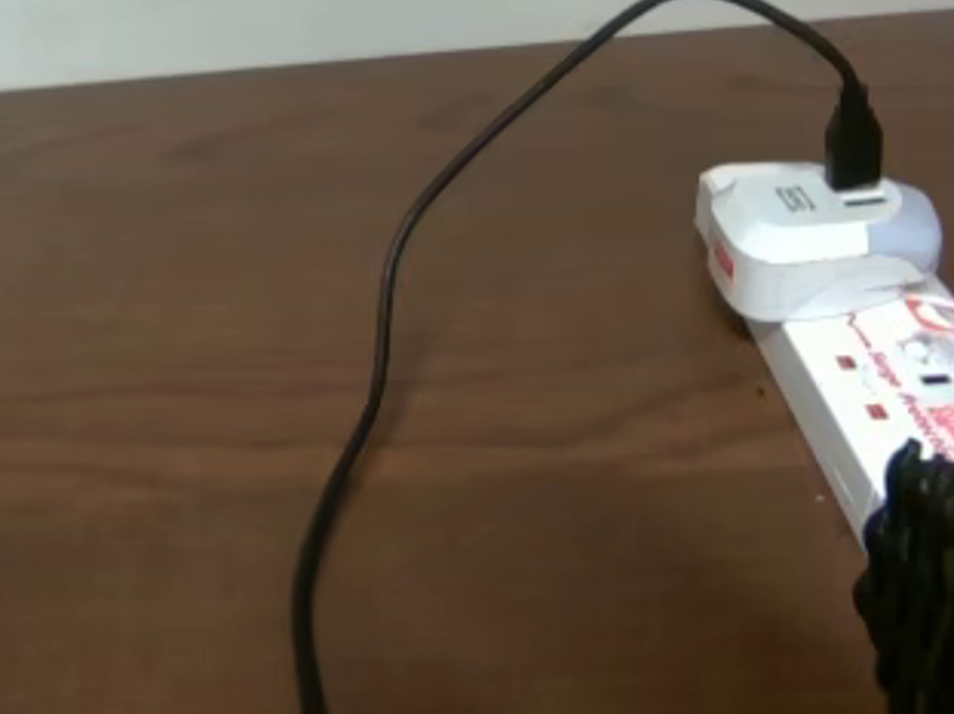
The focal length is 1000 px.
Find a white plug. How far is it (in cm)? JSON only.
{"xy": [820, 249], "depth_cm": 31.7}
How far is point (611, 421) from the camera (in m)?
0.34
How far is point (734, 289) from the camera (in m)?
0.34
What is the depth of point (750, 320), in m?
0.35
